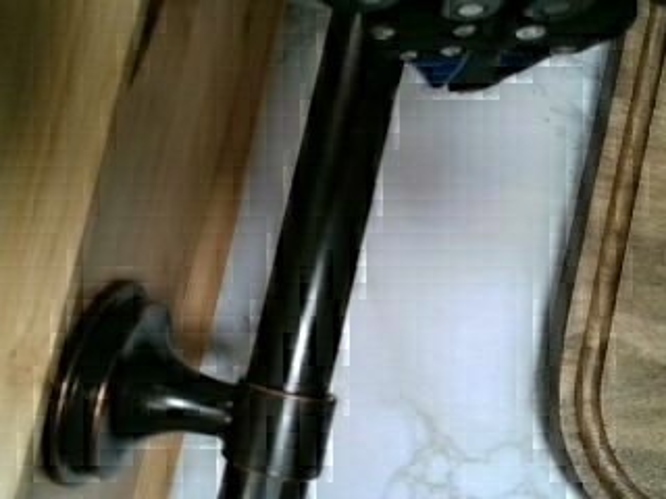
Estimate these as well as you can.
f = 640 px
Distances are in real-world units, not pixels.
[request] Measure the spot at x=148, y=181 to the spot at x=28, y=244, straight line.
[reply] about 1.6 inches
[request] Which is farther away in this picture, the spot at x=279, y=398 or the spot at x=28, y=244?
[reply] the spot at x=279, y=398
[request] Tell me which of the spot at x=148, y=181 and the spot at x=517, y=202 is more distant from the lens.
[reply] the spot at x=517, y=202
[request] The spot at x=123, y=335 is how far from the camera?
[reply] about 5.6 inches
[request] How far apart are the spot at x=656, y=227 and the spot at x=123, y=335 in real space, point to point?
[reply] about 7.3 inches
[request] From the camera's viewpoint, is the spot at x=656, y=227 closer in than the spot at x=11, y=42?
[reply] no
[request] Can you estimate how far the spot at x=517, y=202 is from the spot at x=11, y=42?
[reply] about 7.2 inches
